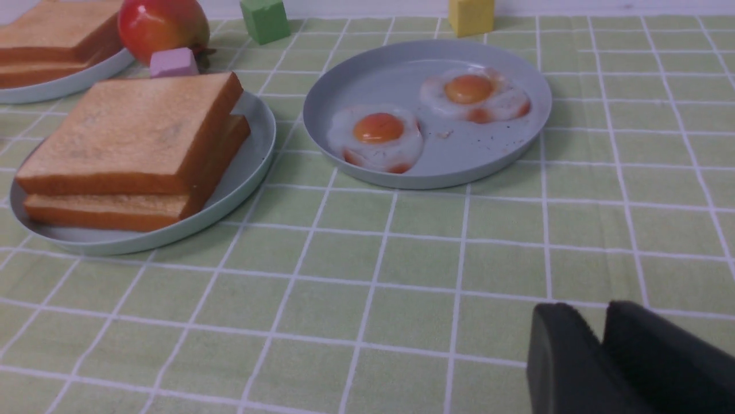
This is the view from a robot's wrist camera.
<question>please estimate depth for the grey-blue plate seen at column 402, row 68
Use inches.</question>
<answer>roughly 18.1in</answer>
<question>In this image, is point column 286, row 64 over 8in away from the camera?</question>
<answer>yes</answer>
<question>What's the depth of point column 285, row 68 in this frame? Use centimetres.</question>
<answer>roughly 49.3cm</answer>
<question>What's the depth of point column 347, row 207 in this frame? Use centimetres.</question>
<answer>roughly 34.5cm</answer>
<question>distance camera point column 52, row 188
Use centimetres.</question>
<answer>roughly 34.0cm</answer>
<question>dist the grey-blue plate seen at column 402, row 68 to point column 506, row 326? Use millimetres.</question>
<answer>roughly 272mm</answer>
